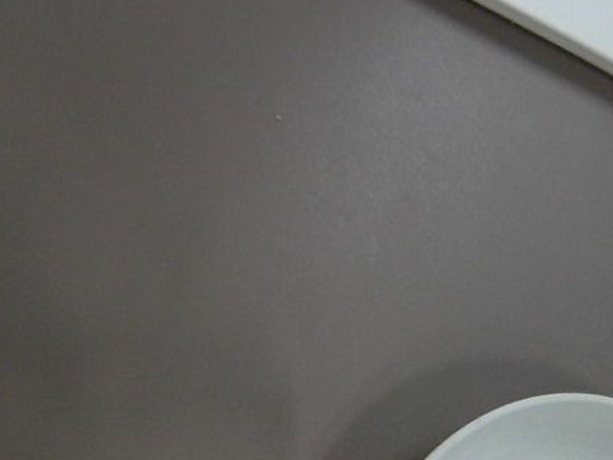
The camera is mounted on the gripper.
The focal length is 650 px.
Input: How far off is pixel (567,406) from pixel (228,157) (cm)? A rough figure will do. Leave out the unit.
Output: 16
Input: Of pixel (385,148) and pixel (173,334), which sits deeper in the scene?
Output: pixel (385,148)
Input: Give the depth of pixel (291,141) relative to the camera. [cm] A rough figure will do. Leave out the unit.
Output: 26
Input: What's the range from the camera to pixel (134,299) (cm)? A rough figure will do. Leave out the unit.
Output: 22
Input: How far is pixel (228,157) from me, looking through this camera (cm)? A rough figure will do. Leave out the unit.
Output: 25
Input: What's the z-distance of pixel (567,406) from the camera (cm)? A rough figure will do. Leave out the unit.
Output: 24
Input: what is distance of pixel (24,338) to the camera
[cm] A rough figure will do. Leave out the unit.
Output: 21
